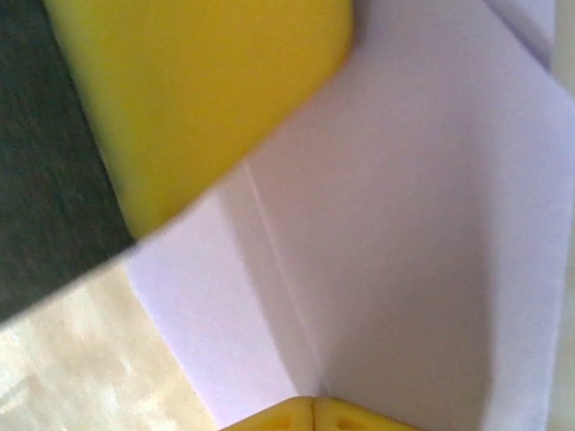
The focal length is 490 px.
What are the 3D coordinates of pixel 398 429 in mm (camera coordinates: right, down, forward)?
(18, 34, 74)

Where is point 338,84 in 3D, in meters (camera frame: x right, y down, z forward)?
(0.008, -0.020, 0.074)

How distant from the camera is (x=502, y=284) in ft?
0.208

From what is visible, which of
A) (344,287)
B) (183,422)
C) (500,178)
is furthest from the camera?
(183,422)

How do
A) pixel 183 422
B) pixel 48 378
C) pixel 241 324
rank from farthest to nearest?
pixel 48 378, pixel 183 422, pixel 241 324

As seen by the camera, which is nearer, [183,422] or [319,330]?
[319,330]

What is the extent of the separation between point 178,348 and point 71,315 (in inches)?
2.27

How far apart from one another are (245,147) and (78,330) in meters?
0.128

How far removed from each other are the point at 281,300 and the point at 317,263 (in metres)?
0.013

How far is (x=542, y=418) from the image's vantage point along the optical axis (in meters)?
0.063

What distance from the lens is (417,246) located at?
71 mm

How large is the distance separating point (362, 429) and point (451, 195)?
3.9 centimetres

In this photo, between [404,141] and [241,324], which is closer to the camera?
[404,141]

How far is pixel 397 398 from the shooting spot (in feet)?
0.259

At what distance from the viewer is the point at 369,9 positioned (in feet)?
0.224

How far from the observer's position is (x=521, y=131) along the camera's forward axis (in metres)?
0.058

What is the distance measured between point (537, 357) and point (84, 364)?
144 millimetres

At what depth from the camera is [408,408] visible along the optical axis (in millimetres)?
78

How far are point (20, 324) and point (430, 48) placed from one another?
191 mm

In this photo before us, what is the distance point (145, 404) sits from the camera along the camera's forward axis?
139 mm

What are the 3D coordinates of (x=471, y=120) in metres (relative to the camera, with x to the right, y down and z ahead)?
(0.024, -0.012, 0.062)

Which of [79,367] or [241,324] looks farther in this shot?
[79,367]

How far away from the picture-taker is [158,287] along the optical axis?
0.120m
